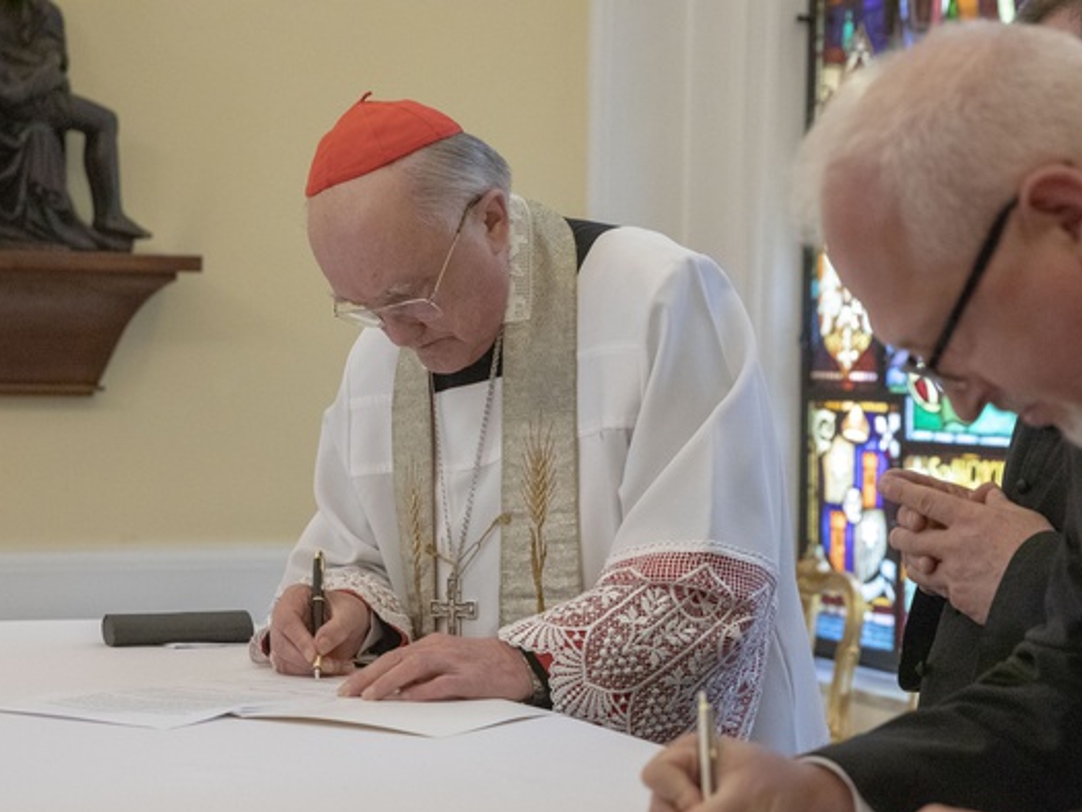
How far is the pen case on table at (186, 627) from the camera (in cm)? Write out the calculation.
Edge pixels: (100, 631), (254, 626)
Actual size ≈ 31.4 cm
Size in the image = √((254 − 100)² + (631 − 626)²) = 154 px
Focal length ≈ 1990 px
Depth = focal length × actual size / size in the image = 1990 × 31.4 / 154 = 405.8 cm
